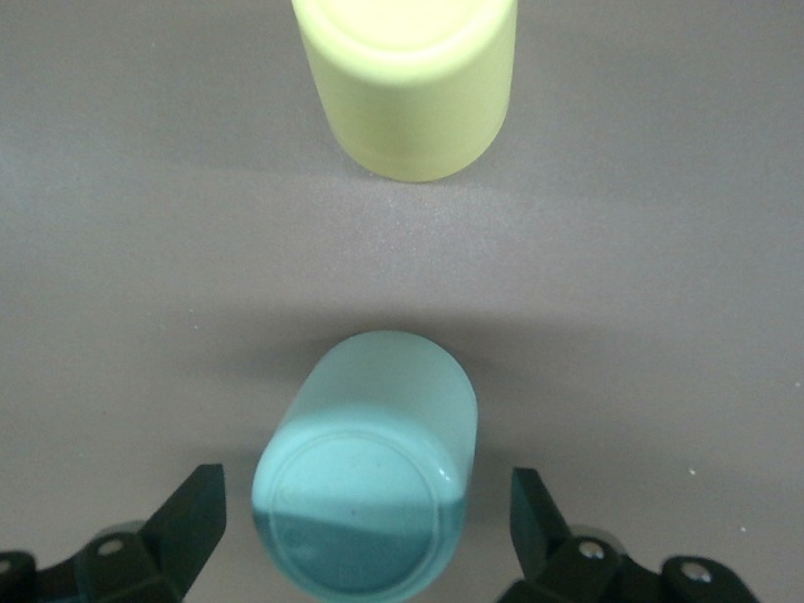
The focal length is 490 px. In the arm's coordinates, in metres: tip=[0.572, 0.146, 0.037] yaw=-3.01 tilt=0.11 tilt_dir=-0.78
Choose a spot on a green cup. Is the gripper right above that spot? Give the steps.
Green cup: pixel (367, 457)
Going straight down, the gripper lands at: (373, 480)
Gap right in the picture ~ 0.004 m
Gap up in the picture ~ 0.023 m
Picture right, in the arm's axes = (cos(yaw), sin(yaw)) = (cos(-3.01), sin(-3.01)) = (-0.991, -0.131)
Picture up, in the arm's axes = (-sin(yaw), cos(yaw)) = (0.131, -0.991)
Move = gap right * picture right + gap up * picture up = 0.004 * (-0.991, -0.131) + 0.023 * (0.131, -0.991) = (-0.001, -0.023) m
New position = tip + move = (0.572, 0.146) + (-0.001, -0.023) = (0.571, 0.123) m
Length of the move = sqrt((-0.001)**2 + (-0.023)**2) = 0.023 m
Lined up (within 0.02 m)? 0.023 >= 0.02, so no
